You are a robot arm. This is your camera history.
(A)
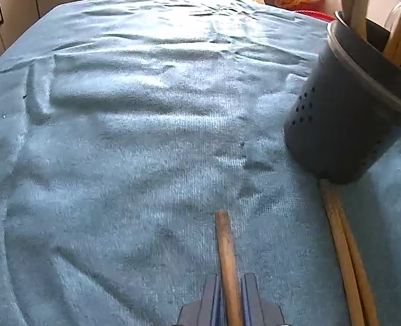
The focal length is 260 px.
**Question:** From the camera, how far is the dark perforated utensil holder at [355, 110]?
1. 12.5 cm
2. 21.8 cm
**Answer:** 1. 12.5 cm

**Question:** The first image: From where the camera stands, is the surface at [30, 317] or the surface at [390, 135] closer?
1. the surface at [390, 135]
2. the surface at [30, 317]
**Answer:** 2. the surface at [30, 317]

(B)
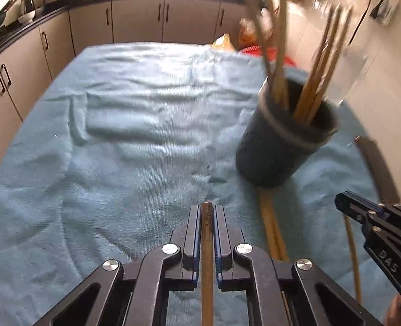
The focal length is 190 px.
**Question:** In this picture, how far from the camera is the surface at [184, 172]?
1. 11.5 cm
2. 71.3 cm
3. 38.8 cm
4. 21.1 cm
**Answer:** 4. 21.1 cm

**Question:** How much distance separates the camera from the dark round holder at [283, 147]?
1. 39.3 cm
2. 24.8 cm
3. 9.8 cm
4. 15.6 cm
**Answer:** 4. 15.6 cm

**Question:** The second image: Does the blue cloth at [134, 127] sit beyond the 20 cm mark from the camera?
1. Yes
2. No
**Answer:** 1. Yes

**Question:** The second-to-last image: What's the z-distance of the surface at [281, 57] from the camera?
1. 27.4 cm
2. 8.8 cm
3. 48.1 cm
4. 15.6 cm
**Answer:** 1. 27.4 cm

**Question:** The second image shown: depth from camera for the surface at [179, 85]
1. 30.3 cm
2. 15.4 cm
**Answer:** 1. 30.3 cm

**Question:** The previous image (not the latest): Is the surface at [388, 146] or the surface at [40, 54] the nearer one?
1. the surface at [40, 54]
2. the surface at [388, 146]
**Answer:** 2. the surface at [388, 146]

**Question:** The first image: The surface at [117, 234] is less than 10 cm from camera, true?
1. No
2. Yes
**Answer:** 1. No

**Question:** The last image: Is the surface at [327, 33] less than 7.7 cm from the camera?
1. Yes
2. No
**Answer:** 2. No

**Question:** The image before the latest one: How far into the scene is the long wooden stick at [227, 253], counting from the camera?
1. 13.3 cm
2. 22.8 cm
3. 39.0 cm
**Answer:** 1. 13.3 cm

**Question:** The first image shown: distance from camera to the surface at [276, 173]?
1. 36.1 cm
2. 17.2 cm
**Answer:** 2. 17.2 cm

